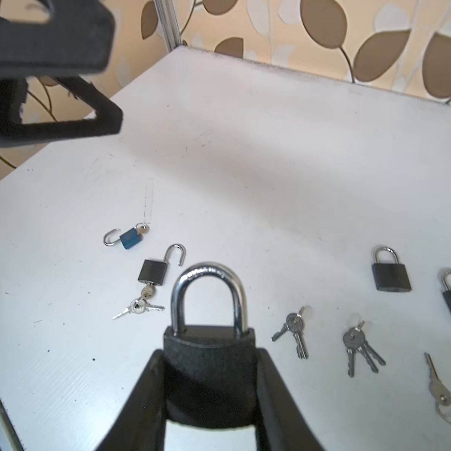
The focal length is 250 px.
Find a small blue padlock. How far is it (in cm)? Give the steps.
Position in the image: (130, 237)
Edge pixels: (104, 243), (144, 233)
Apparent size = sqrt((144 - 104)**2 + (243 - 233)**2) = 41 px
Real size ~ 6.5 cm
Depth = focal length * real size / apparent size = 250 * 6.5 / 41 = 39.6 cm
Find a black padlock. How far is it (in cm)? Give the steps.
Position in the image: (211, 354)
Edge pixels: (163, 345), (255, 345)
Apparent size = 255 - 163 = 92 px
Real size ~ 3.0 cm
Depth = focal length * real size / apparent size = 250 * 3.0 / 92 = 8.2 cm
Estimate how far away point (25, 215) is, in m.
0.44
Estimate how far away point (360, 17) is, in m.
0.45
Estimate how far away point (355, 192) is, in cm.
36.0
